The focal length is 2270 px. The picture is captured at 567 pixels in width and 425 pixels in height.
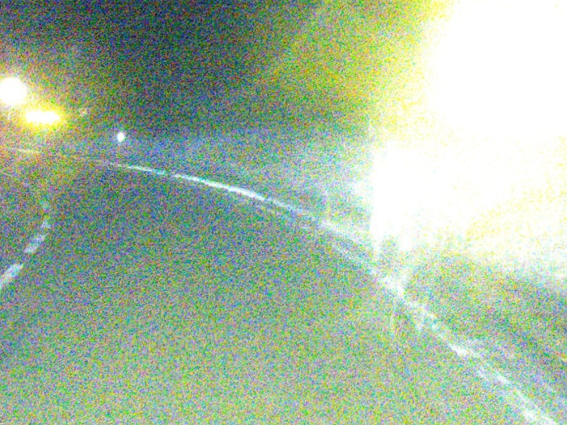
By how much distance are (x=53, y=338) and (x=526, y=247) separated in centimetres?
1183

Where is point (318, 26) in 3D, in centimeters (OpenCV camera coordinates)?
(41, -220, 2708)

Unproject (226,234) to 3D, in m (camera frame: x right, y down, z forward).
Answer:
(-0.68, 0.26, 27.21)

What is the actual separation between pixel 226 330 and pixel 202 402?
12.7ft

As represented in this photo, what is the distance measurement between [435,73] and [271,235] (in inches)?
108

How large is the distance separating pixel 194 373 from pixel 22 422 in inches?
91.3

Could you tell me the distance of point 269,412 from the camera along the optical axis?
39.1ft

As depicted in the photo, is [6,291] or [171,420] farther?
[6,291]

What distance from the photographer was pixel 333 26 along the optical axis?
89.0 feet

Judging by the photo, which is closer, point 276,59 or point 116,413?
point 116,413

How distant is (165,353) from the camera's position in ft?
49.6

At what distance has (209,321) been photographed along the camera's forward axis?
17671mm

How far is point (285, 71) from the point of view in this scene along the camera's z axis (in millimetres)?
27124

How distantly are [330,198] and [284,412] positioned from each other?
49.7ft

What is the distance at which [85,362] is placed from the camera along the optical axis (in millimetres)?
14601

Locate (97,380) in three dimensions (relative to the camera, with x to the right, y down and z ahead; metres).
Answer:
(-1.12, 1.01, 13.71)

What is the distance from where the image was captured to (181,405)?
1220cm

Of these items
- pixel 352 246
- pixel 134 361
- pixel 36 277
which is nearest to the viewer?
pixel 134 361

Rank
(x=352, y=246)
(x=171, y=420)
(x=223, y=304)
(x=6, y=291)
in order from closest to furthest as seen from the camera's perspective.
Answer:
(x=171, y=420) < (x=223, y=304) < (x=6, y=291) < (x=352, y=246)

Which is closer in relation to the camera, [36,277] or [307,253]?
[36,277]

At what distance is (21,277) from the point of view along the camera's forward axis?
22.3m

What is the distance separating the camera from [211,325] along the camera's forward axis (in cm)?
1682

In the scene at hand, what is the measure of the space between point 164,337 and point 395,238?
11.3 metres
